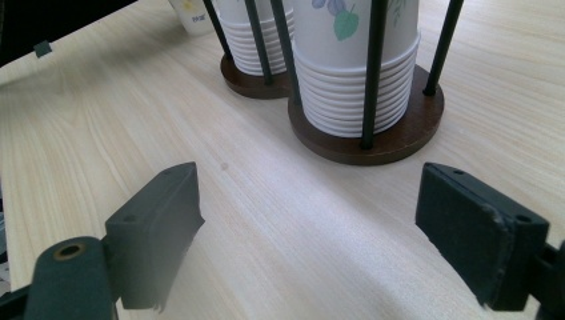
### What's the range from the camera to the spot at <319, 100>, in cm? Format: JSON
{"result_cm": 17.4}

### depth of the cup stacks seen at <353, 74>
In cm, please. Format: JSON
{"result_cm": 14.8}

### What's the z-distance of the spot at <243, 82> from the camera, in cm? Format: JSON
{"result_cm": 24.9}

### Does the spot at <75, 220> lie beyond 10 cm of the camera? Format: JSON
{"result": true}

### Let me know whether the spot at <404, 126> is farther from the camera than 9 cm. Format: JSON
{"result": true}

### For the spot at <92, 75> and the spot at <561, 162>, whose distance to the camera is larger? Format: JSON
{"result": "spot at <92, 75>"}

